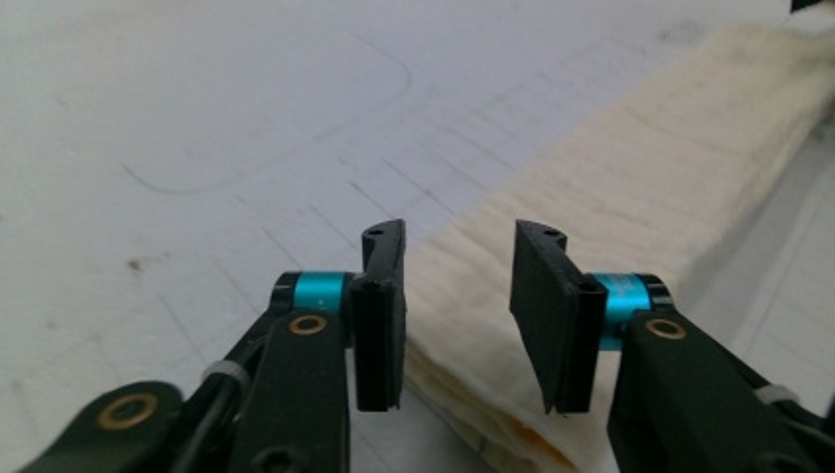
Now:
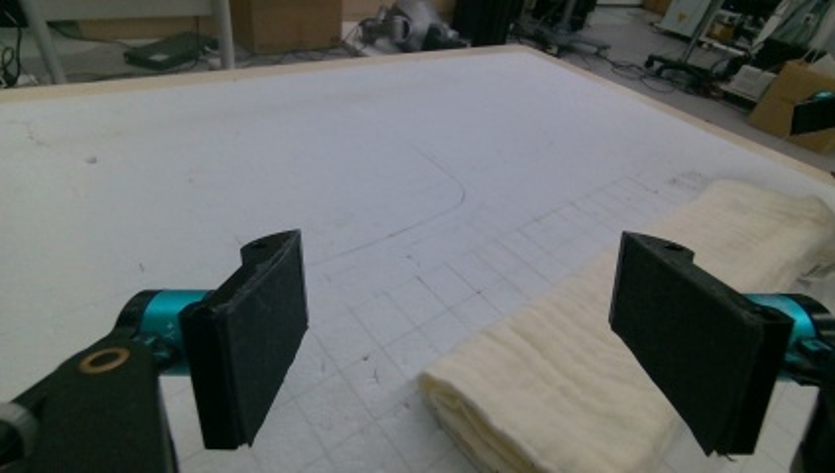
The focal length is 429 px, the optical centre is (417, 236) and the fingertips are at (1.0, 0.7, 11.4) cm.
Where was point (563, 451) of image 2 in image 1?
[522, 380]
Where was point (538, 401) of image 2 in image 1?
[495, 319]
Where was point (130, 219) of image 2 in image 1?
out of view
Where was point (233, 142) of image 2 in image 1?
[119, 51]
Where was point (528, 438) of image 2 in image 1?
[478, 370]
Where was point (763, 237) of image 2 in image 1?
[770, 89]
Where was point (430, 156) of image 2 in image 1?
[368, 39]
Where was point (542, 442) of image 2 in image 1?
[495, 373]
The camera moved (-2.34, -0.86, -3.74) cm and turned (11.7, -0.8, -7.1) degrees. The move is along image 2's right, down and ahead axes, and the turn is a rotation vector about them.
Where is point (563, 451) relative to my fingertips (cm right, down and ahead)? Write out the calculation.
Match in image 1: (522, 380)
Lens distortion: small
Corrected for the turn = (522, 380) rotated by (-11.7, 0.8, 7.1) degrees = (513, 501)
Parallax in x = 513 − 563 = -50 px
Pixels from centre = 513 − 417 = 96 px
Depth = (focal length × move right − pixels from centre × move ahead) ÷ parallax = (429 × (-2.34) − 96 × (-3.74)) ÷ (-50) = (-1003.86 − (-359.04)) ÷ (-50) = -644.82 ÷ (-50) = 12.9 cm
Right of the camera = (x − centre x) × depth ÷ focal length = (563 − 417) × 12.9 ÷ 429 = 4.4 cm
Down from the camera = (y − centre y) × depth ÷ focal length = (451 − 236) × 12.9 ÷ 429 = 6.5 cm
Offset = (right, down, depth) − fingertips = (4.4, 6.5, 12.9) − (1.0, 0.7, 11.4) = (3.4, 5.8, 1.5) cm
Is that point where the fingertips would close? no
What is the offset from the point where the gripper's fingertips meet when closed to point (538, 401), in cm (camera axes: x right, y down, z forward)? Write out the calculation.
Match in image 1: (495, 319)
Lens distortion: small
Corrected for the turn = (495, 319) rotated by (-11.7, 0.8, 7.1) degrees = (489, 425)
Parallax in x = 489 − 538 = -49 px
Pixels from centre = 489 − 417 = 72 px
Depth = (focal length × move right − pixels from centre × move ahead) ÷ parallax = (429 × (-2.34) − 72 × (-3.74)) ÷ (-49) = (-1003.86 − (-269.28)) ÷ (-49) = -734.58 ÷ (-49) = 15.0 cm
Right of the camera = (x − centre x) × depth ÷ focal length = (538 − 417) × 15.0 ÷ 429 = 4.2 cm
Down from the camera = (y − centre y) × depth ÷ focal length = (401 − 236) × 15.0 ÷ 429 = 5.8 cm
Offset = (right, down, depth) − fingertips = (4.2, 5.8, 15.0) − (1.0, 0.7, 11.4) = (3.2, 5.1, 3.6) cm
Is that point where the fingertips would close? no
